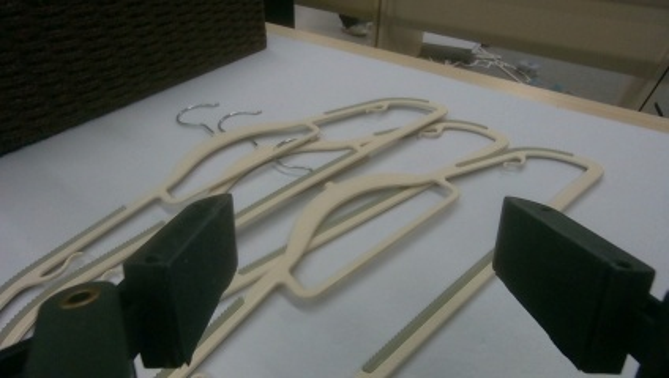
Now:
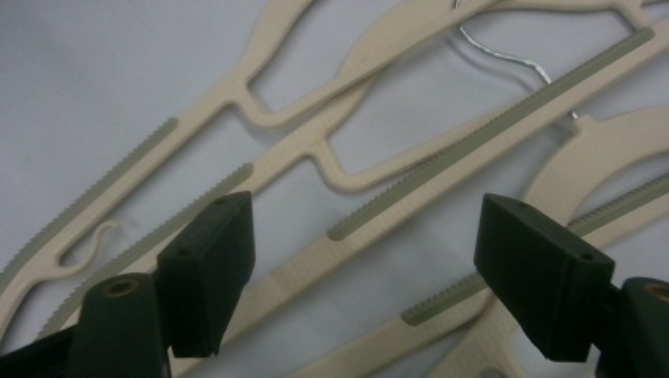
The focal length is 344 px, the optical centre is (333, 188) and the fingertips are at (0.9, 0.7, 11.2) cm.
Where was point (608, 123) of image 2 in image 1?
[339, 184]
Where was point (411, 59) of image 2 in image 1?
[255, 174]
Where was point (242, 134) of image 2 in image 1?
[161, 212]
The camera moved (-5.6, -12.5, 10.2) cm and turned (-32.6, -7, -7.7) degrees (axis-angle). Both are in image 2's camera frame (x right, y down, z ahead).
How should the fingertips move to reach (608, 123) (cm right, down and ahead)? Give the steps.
Same point in image 1: (339, 184)
Lens distortion: small
Corrected for the turn = (339, 184) rotated by (32.6, 7, 7.7) degrees = (404, -34)
Disparity in x = 404 - 608 = -204 px
Pixels from centre = 404 - 333 = 71 px
Depth = (focal length * move right - pixels from centre * move ahead) / disparity = (344 * (-5.6) - 71 * 10.2) / (-204) = (-1926.4 - 724.2) / (-204) = -2650.6 / (-204) = 13.0 cm
Right of the camera = (x - centre x) * depth / focal length = (608 - 333) * 13.0 / 344 = 10.4 cm
Down from the camera = (y - centre y) * depth / focal length = (123 - 188) * 13.0 / 344 = -2.5 cm
From the fingertips = (right, down, depth) - fingertips = (10.4, -2.5, 13.0) - (0.9, 0.7, 11.2) = (9.5, -3.2, 1.8) cm
Would the fingertips close on that exact spot? no
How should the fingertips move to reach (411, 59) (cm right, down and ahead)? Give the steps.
Same point in image 1: (255, 174)
Lens distortion: small
Corrected for the turn = (255, 174) rotated by (32.6, 7, 7.7) degrees = (305, -60)
Disparity in y = -60 - 59 = -119 px
Pixels from centre = -60 - 188 = -248 px
Depth = (focal length * move down - pixels from centre * move ahead) / disparity = (344 * (-12.5) - (-248) * 10.2) / (-119) = (-4300 - (-2529.6)) / (-119) = -1770.4 / (-119) = 14.9 cm
Right of the camera = (x - centre x) * depth / focal length = (411 - 333) * 14.9 / 344 = 3.4 cm
Down from the camera = (y - centre y) * depth / focal length = (59 - 188) * 14.9 / 344 = -5.6 cm
From the fingertips = (right, down, depth) - fingertips = (3.4, -5.6, 14.9) - (0.9, 0.7, 11.2) = (2.5, -6.3, 3.7) cm
Would the fingertips close on that exact spot? no
